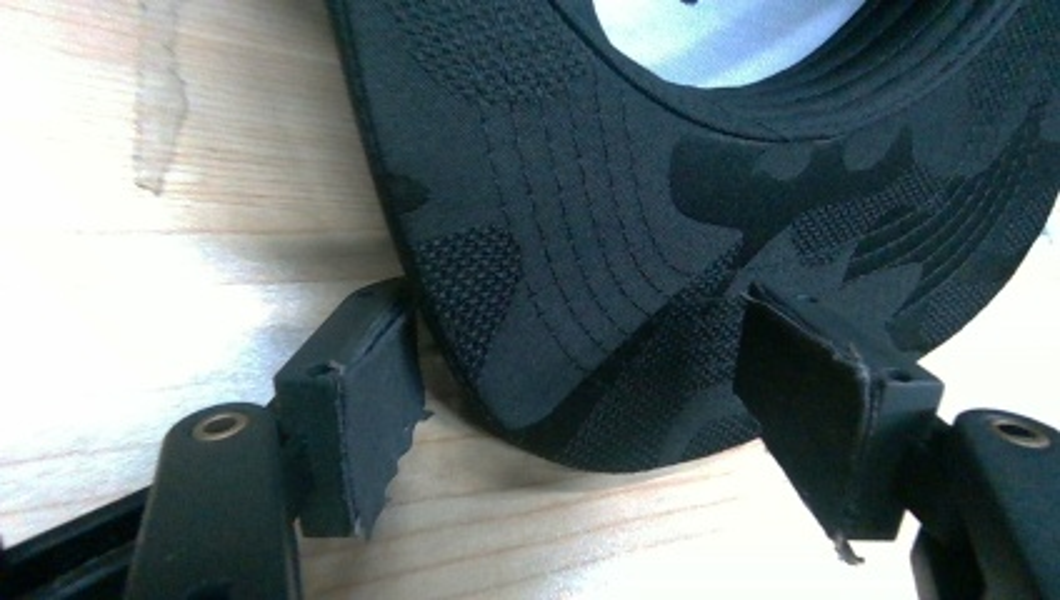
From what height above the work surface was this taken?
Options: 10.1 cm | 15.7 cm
10.1 cm

